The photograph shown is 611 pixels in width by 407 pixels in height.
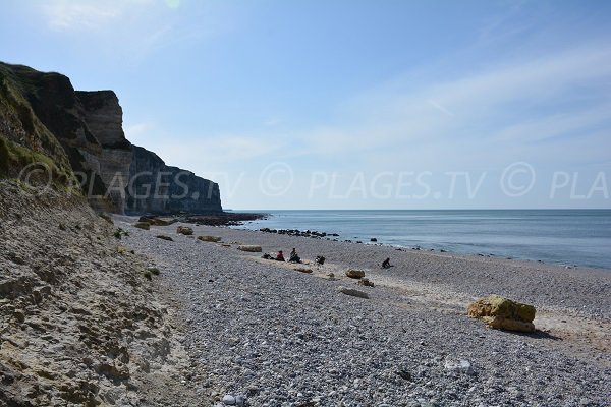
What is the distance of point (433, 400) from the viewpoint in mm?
9336

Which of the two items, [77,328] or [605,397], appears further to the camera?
[605,397]

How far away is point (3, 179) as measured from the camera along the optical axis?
44.2 ft

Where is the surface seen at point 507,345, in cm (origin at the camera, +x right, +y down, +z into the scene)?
(713, 501, 1530)

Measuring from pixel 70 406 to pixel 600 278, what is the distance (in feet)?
138

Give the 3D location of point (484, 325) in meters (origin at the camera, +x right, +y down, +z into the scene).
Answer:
(7.98, 5.44, 19.39)

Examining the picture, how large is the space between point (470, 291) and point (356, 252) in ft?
70.0

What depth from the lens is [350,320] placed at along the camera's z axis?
15.1 m

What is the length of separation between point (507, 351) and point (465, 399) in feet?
18.7

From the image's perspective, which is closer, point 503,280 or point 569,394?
point 569,394

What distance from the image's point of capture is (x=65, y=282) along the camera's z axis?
1012 cm

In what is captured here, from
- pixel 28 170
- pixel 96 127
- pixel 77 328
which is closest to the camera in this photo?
pixel 77 328

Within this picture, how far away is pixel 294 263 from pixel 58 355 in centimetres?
3123

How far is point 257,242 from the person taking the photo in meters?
59.1

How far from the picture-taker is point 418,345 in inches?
518

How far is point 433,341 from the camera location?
1416 centimetres

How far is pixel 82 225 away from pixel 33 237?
6.12 meters

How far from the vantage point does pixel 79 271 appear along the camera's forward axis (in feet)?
37.9

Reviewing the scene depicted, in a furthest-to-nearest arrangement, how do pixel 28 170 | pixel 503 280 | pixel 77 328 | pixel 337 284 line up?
pixel 503 280
pixel 337 284
pixel 28 170
pixel 77 328

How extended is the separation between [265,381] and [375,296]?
1527 centimetres

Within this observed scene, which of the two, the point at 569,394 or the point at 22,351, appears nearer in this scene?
the point at 22,351

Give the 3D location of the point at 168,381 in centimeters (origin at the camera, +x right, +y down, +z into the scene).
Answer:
(-276, 358, 873)

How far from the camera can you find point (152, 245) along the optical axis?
27.6m
